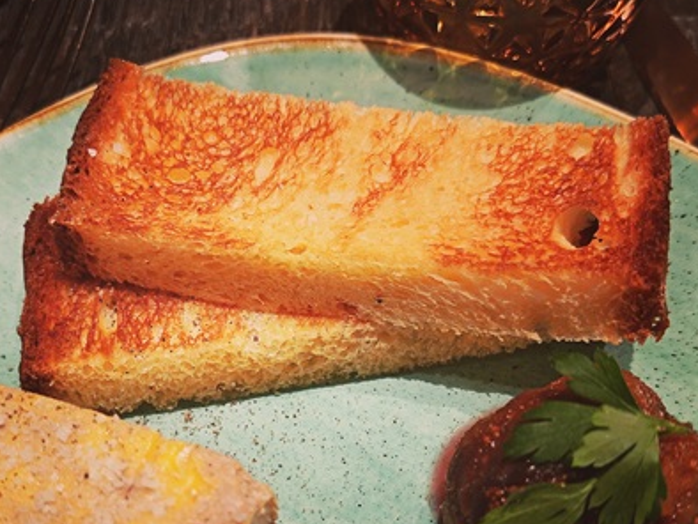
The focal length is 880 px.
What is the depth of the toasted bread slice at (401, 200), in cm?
17.4
